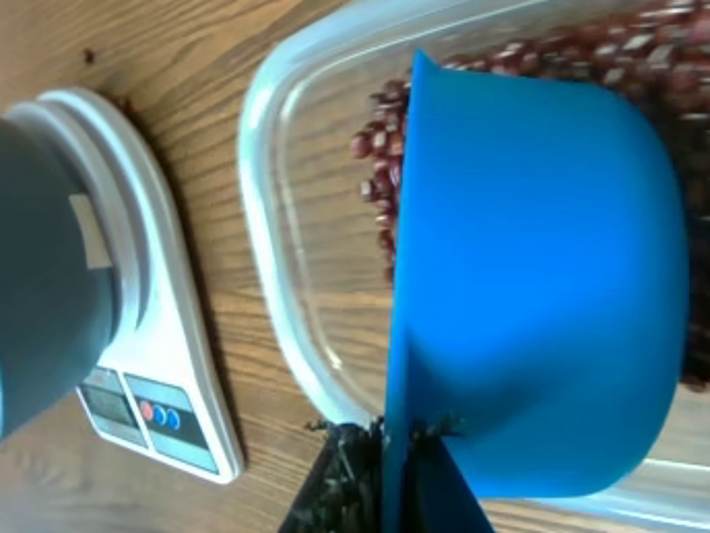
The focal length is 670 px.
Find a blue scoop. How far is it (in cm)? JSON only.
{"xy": [539, 312], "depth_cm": 10.5}
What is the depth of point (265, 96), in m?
0.173
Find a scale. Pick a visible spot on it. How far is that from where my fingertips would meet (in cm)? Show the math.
Where the fingertips would meet: at (401, 462), depth ≈ 9.5 cm
Scale: at (149, 393), depth ≈ 37.1 cm
Ahead = object depth - fingertip depth = 37.1 - 9.5 = 27.6 cm
Right of the fingertips ≈ -14.1 cm
Down from the fingertips ≈ 6.4 cm
Straight-line distance = √(ahead² + right² + down²) = √(27.6² + (-14.1)² + 6.4²) = 31.6 cm
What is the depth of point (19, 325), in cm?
26.8
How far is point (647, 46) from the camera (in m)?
0.145
